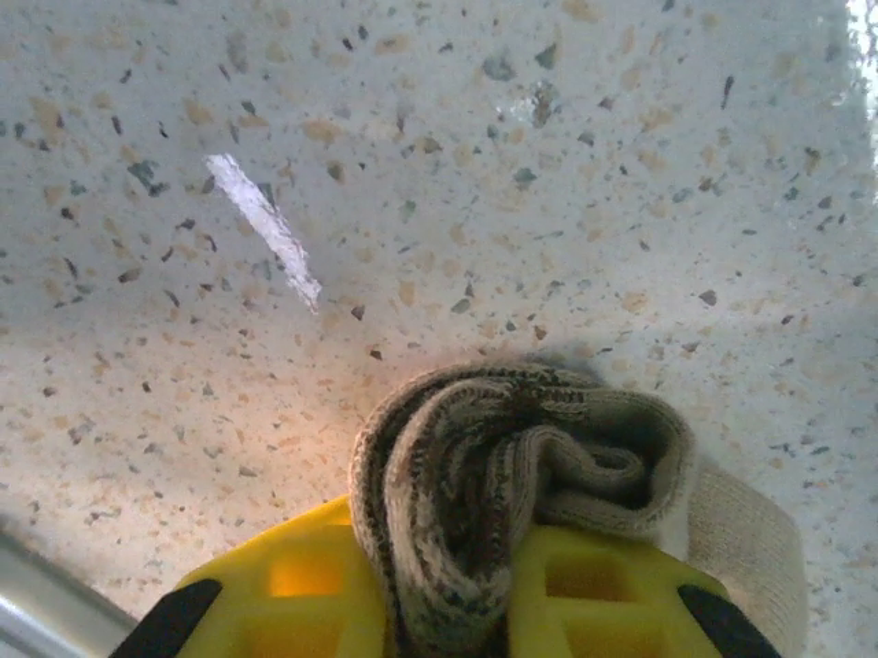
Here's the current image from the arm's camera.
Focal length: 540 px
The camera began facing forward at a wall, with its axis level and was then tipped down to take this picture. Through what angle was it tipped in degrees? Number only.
60
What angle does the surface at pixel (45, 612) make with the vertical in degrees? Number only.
90
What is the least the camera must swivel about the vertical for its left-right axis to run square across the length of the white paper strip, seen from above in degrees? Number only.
32
